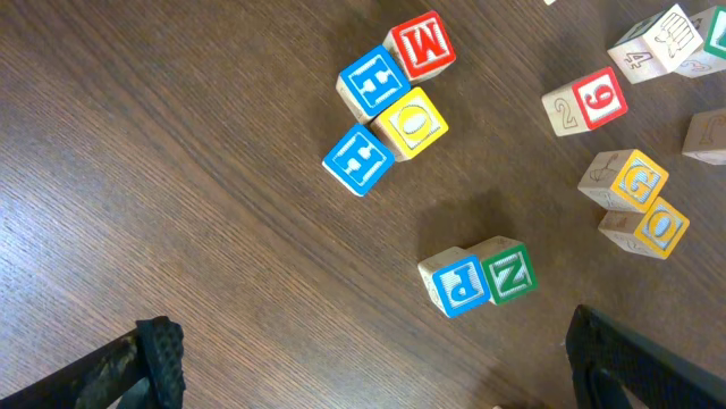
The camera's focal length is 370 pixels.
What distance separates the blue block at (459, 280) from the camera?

about 21.6 cm

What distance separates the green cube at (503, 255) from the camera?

about 21.9 cm

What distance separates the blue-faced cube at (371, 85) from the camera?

about 20.4 cm

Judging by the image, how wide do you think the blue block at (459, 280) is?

about 2.9 cm

